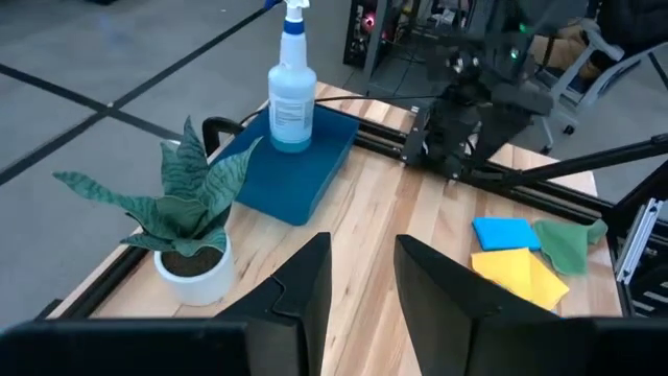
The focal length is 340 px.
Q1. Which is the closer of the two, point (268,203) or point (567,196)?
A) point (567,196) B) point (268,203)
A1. B) point (268,203)

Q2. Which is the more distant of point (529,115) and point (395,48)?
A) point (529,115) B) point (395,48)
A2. B) point (395,48)

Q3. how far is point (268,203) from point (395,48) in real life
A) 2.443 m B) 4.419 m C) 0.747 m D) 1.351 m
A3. A) 2.443 m

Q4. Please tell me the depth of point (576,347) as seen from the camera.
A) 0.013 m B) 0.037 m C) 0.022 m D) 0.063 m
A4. B) 0.037 m

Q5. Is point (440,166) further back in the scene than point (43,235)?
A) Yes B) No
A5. B) No

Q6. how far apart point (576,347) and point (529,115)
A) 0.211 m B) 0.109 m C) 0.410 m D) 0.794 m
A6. C) 0.410 m

